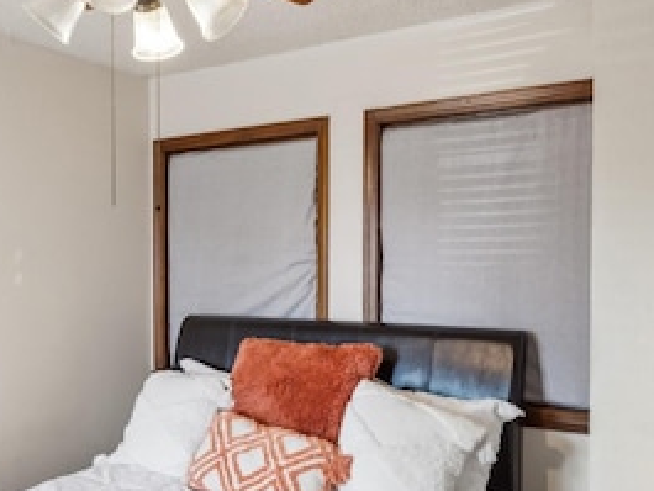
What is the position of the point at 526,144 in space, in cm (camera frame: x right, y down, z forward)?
(73, -37, 266)

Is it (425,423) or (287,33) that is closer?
(425,423)

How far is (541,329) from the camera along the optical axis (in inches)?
103

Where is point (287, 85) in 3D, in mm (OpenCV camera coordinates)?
(-190, -726, 3201)

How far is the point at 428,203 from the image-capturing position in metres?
2.85

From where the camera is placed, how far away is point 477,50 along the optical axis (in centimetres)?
277

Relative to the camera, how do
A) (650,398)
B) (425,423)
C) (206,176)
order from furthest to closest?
1. (206,176)
2. (425,423)
3. (650,398)

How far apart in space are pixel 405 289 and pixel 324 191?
0.57m

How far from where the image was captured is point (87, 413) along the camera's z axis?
10.4 feet

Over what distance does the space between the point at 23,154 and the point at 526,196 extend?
207 cm

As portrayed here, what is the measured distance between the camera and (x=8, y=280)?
2832 mm

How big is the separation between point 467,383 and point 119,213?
6.19ft

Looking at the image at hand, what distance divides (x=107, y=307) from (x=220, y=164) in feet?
2.93

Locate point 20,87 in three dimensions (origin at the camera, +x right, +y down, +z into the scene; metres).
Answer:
(-1.31, -0.67, 2.92)

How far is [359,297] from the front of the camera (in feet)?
9.76

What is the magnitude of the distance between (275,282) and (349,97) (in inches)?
35.2

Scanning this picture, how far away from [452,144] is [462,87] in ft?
0.72

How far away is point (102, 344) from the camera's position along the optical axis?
327cm

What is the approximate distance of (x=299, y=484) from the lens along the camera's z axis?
2157 millimetres

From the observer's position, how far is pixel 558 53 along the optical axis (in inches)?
103

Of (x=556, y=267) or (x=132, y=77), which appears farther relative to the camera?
(x=132, y=77)

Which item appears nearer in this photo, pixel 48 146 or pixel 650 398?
pixel 650 398

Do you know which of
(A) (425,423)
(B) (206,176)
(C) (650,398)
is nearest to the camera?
(C) (650,398)
